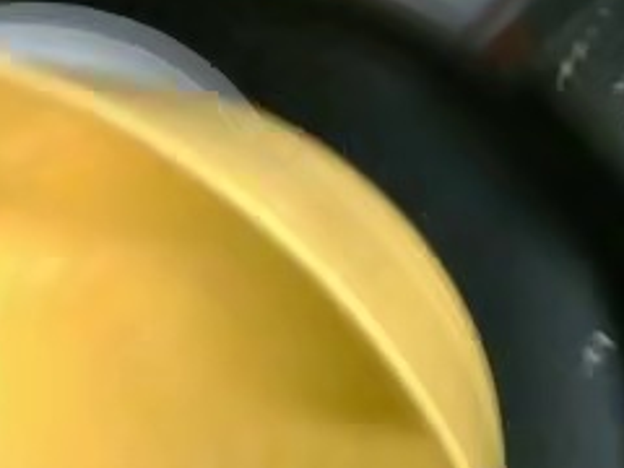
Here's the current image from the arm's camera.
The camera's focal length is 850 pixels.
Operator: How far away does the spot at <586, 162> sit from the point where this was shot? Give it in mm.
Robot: 305
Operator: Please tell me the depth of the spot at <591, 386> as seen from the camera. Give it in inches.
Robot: 11.3
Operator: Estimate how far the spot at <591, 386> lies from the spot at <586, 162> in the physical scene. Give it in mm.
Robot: 83
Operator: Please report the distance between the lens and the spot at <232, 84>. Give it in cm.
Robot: 32.3
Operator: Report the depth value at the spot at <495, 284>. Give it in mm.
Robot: 301
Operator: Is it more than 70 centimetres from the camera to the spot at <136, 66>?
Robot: Nope
